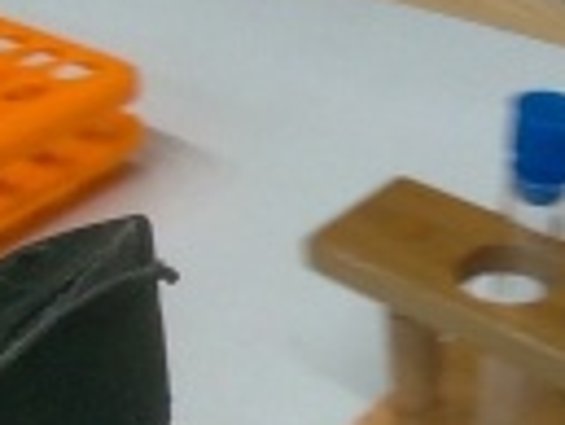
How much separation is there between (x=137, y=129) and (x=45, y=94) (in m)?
0.038

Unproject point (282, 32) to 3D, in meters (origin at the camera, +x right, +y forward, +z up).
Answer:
(0.002, 0.529, 0.097)

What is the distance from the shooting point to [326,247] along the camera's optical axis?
0.725ft

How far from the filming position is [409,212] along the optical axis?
0.751 ft

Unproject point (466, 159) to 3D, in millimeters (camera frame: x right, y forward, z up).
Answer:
(78, 401, 22)

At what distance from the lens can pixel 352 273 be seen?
21.7 centimetres

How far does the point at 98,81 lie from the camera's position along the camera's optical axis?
1.276 feet

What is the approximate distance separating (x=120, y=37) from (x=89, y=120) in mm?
163

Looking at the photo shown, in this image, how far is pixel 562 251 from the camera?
197 mm

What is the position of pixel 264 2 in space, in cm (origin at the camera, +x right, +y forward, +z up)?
(-0.7, 56.5, 12.1)

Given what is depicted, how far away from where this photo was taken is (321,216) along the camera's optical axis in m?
0.380

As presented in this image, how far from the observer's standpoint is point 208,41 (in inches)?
20.74

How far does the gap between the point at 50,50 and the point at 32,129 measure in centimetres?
6.3

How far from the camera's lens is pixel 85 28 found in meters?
0.554

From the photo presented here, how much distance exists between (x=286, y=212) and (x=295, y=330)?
0.234 ft

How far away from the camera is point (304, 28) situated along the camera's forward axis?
0.530 meters
